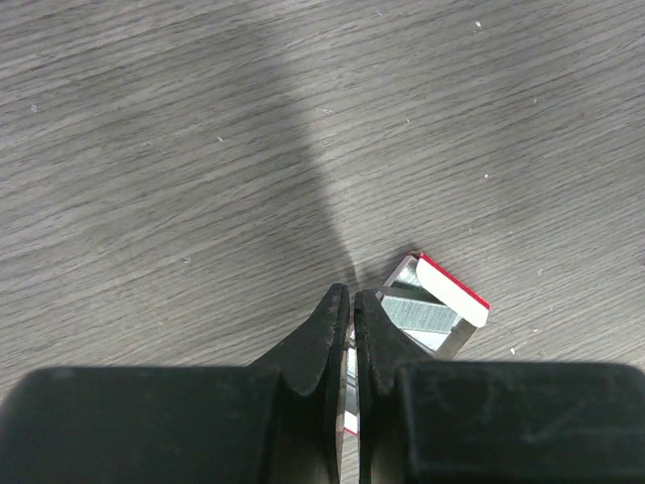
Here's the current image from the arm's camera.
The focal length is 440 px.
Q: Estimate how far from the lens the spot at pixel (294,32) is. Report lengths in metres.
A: 0.139 m
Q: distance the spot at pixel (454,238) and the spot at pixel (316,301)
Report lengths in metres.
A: 0.058 m
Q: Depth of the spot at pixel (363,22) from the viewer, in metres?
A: 0.141 m
